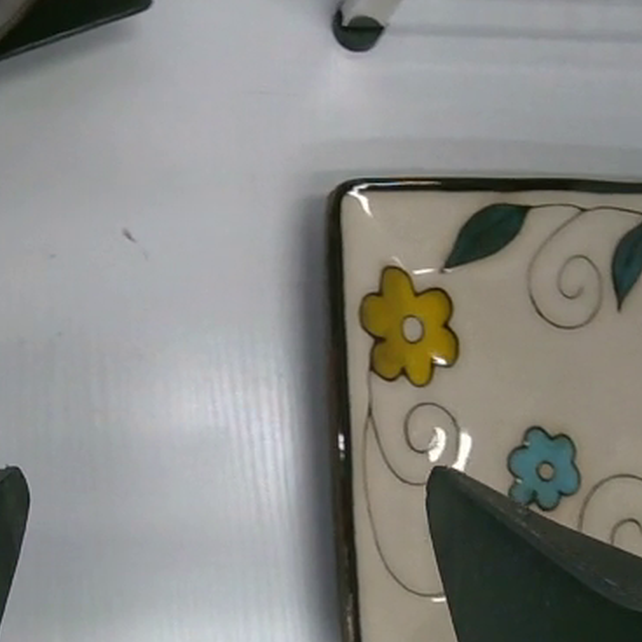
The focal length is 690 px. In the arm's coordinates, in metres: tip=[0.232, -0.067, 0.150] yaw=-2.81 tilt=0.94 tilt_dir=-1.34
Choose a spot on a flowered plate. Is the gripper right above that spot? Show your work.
Flowered plate: pixel (564, 342)
Spot straight below the gripper: (183, 463)
Error right in the image ≈ 0.164 m
Error up in the image ≈ 0.052 m
Image right, in the arm's axes = (cos(yaw), sin(yaw)) = (cos(-2.81), sin(-2.81)) = (-0.946, -0.326)
Image up, in the arm's axes = (-sin(yaw), cos(yaw)) = (0.326, -0.946)
Move = error right * image right + error up * image up = 0.164 * (-0.946, -0.326) + 0.052 * (0.326, -0.946) = (-0.138, -0.103) m
Goal = tip + move = (0.232, -0.067) + (-0.138, -0.103) = (0.094, -0.170) m
Length of the move = sqrt((-0.138)^2 + (-0.103)^2) = 0.172 m
Lined up (within 0.02 m)? 0.172 >= 0.02, so no
